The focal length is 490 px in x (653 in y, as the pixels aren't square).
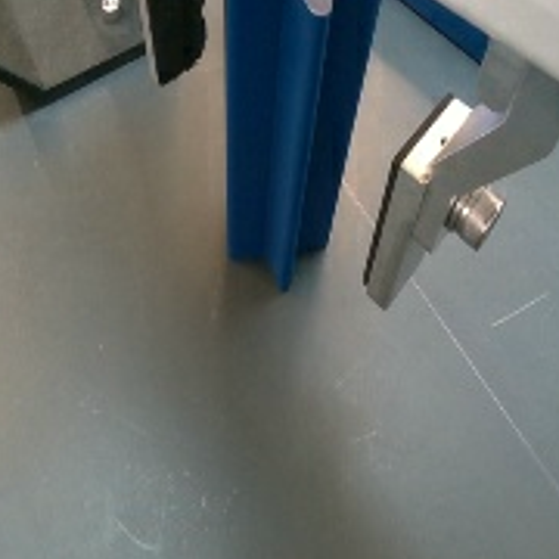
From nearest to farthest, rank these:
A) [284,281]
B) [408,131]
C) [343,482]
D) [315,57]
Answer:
[315,57] < [343,482] < [284,281] < [408,131]

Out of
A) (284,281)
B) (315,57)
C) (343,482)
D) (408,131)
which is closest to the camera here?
(315,57)

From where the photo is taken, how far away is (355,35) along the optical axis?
14.2 centimetres

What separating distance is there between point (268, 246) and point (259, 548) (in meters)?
0.082

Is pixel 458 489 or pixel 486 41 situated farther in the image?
pixel 486 41

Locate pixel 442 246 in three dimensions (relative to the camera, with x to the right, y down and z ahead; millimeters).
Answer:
(70, -11, 213)

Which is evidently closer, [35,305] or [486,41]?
[35,305]

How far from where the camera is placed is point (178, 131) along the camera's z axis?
22.7cm

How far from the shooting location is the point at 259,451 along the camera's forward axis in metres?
0.173

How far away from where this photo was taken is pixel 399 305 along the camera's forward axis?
0.657 ft

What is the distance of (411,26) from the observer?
26.9cm

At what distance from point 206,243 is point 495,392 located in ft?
0.398

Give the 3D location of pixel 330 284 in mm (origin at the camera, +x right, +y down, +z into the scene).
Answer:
(21, 1, 202)

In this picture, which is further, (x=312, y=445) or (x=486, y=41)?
(x=486, y=41)

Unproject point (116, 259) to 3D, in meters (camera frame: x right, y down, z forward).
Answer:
(-0.068, -0.006, 0.198)

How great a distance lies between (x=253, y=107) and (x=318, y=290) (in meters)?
0.070

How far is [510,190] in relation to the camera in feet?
0.751

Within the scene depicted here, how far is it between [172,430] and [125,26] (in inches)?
6.35

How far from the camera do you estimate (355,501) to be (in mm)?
170

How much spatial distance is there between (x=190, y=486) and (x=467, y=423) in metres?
0.101

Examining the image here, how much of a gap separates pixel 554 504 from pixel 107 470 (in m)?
0.155

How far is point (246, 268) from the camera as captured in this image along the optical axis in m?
0.201

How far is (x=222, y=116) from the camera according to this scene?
0.763ft
